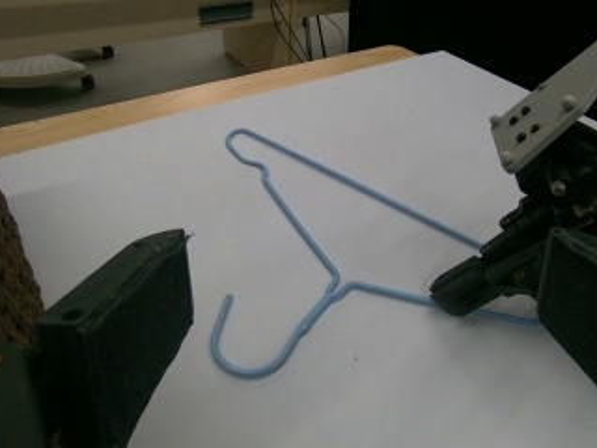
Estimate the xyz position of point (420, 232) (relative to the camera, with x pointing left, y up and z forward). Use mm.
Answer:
(-101, -7, 330)

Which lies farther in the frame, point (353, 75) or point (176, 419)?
point (353, 75)

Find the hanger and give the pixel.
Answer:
(301, 224)

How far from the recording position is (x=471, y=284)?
248mm

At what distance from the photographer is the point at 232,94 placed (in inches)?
20.66

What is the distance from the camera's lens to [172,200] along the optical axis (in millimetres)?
345

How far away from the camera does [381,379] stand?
0.236m

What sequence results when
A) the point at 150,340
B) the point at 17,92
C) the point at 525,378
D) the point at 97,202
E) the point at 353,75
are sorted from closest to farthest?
1. the point at 150,340
2. the point at 525,378
3. the point at 97,202
4. the point at 353,75
5. the point at 17,92

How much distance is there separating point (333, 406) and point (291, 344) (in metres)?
0.044

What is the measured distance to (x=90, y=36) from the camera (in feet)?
4.192

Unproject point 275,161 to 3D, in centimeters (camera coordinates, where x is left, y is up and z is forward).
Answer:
(2.2, 6.0, 39.4)

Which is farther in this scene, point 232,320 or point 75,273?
point 75,273

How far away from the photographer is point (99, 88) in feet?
5.598

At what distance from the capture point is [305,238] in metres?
0.318

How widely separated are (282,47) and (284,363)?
5.342 feet

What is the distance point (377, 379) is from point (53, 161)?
1.104ft

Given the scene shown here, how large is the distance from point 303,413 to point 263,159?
0.243 m

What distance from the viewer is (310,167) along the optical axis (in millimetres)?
390
